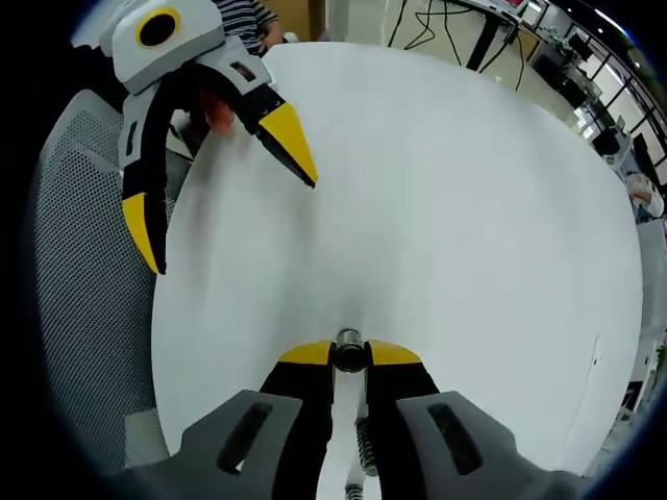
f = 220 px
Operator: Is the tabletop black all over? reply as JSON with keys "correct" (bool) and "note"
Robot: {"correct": false, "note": "The tabletop is white, not black."}
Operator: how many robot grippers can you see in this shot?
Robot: There are two grippers in view.
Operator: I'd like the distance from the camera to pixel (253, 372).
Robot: 0.136 m
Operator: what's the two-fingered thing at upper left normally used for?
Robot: It's a robot gripper, used for grasping and moving objects.
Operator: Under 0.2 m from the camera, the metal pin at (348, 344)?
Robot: yes
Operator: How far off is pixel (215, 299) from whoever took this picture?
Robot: 0.150 m
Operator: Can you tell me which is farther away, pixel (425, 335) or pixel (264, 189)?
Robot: pixel (264, 189)
